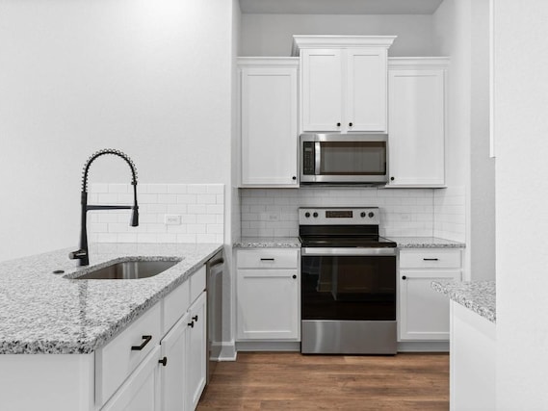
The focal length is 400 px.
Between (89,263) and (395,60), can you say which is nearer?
(89,263)

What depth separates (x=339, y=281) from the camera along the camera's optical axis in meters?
3.14

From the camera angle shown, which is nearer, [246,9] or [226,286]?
[226,286]

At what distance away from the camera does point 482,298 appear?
4.22 feet

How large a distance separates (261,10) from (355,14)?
0.90m

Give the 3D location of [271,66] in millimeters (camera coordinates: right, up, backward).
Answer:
(-23, 1167, -3407)

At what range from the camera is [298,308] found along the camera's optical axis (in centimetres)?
319

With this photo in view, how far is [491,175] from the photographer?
3157mm

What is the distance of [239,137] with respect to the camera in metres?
3.38

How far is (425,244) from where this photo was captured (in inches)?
125

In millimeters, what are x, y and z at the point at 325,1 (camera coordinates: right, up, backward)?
(453, 1808, -3579)

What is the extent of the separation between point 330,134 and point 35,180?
7.67 feet

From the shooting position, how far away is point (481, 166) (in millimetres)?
3108

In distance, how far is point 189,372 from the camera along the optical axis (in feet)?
6.58

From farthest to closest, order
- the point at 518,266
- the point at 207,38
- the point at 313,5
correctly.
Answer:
the point at 313,5 > the point at 207,38 > the point at 518,266

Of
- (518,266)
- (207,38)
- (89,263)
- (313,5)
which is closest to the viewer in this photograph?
(518,266)

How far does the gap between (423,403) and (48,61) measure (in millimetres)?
3502

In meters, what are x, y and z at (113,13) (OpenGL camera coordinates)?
(-1.20, 1.43, -3.03)

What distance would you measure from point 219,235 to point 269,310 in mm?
727

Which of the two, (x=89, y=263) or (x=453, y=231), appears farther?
(x=453, y=231)

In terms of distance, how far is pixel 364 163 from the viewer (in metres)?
3.37

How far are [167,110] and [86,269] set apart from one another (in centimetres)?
153

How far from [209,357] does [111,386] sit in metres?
1.58
